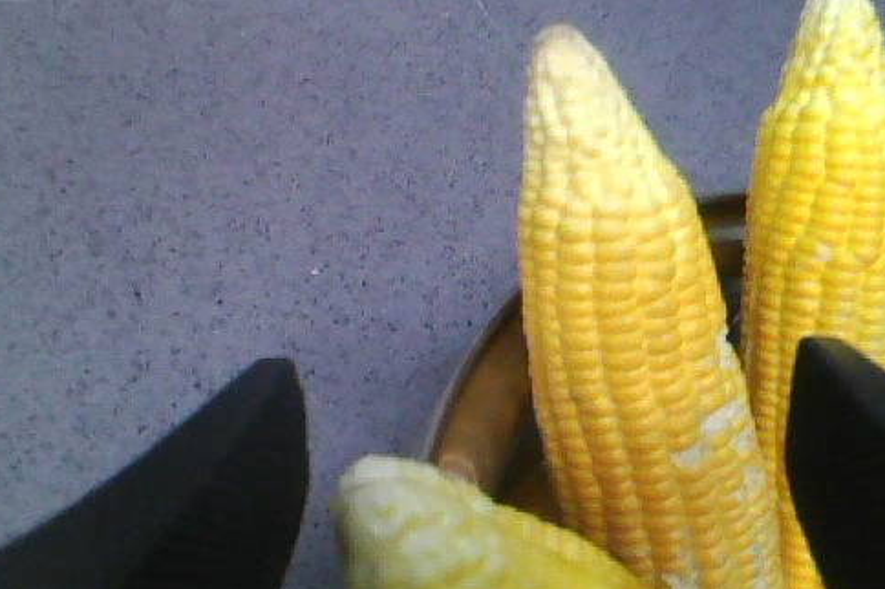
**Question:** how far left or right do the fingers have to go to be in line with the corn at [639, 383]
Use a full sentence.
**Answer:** The left/right displacement of the corn at [639, 383] relative to the tool tip is 1.9 centimetres to the right.

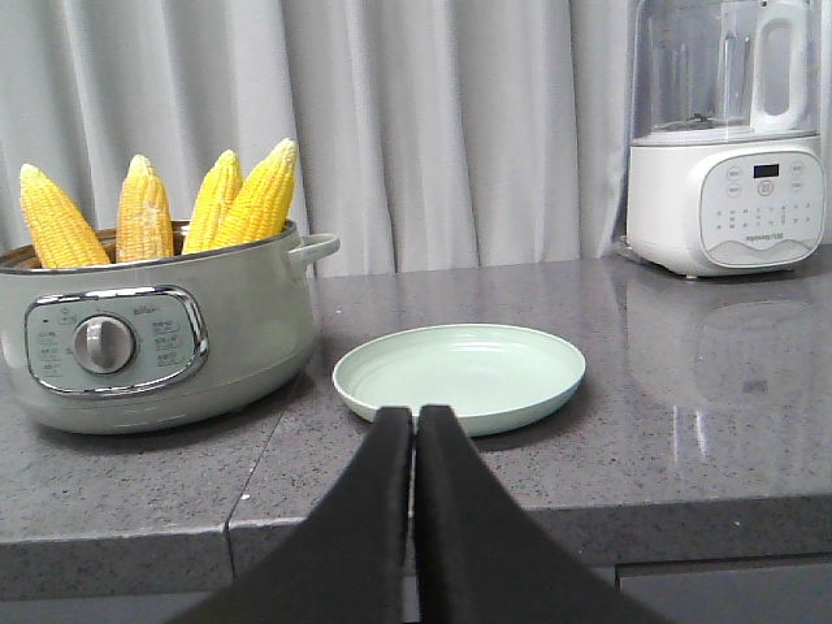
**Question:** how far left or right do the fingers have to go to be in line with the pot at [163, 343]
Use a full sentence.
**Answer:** The left/right displacement of the pot at [163, 343] relative to the tool tip is 17.3 centimetres to the left.

